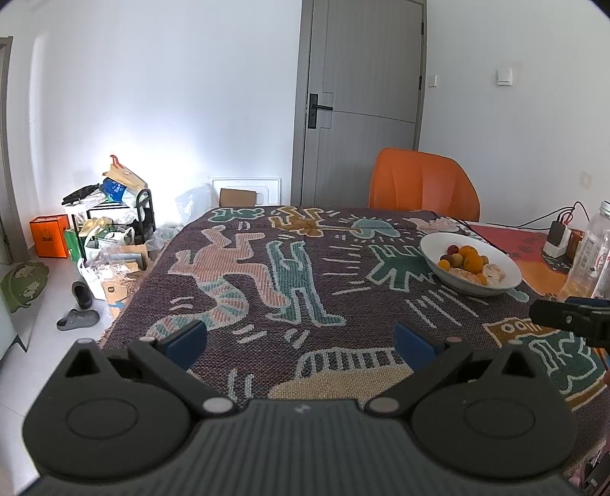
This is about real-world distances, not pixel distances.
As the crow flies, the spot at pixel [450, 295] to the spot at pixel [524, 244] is twenty inches.
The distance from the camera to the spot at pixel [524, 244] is twenty-five inches.
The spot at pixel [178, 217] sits seventy-four inches from the camera.
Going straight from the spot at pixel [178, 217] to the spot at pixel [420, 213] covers sixty-six inches.
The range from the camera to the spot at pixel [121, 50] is fifty inches.
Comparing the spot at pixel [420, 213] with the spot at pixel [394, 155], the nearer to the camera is the spot at pixel [420, 213].
